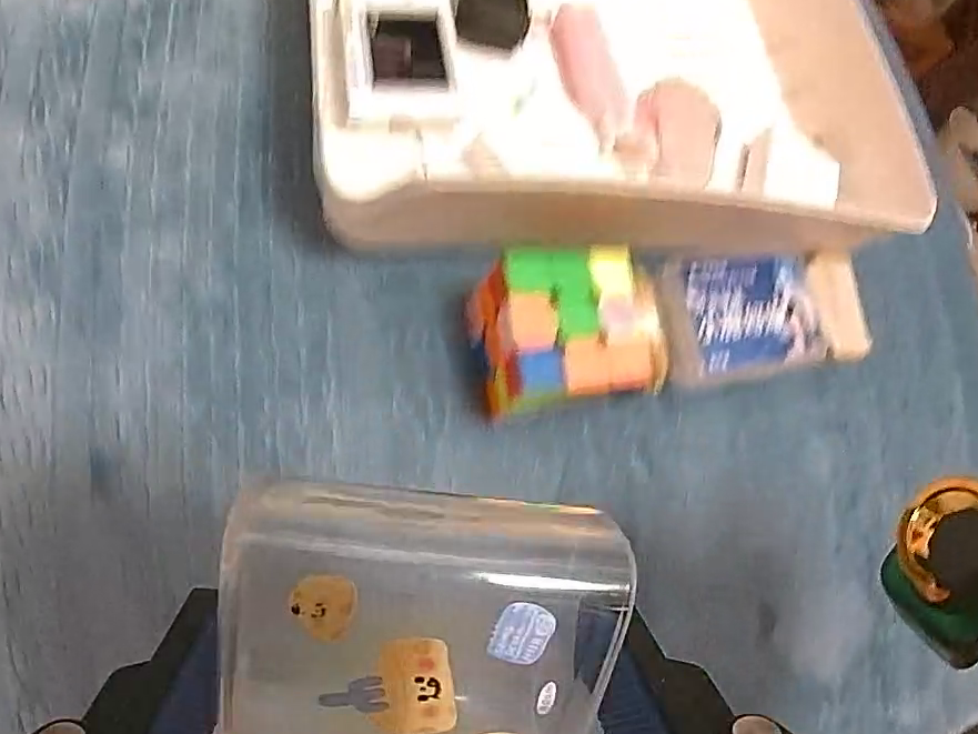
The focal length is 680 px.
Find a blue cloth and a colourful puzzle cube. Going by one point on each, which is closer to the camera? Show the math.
Blue cloth: at (155, 328), depth ~ 27.3 cm
Colourful puzzle cube: at (556, 322), depth ~ 24.7 cm
Depths: 24.7 < 27.3
Closer to the camera: colourful puzzle cube
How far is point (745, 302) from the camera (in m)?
0.283
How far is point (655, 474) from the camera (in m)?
0.299
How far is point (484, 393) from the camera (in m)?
0.291
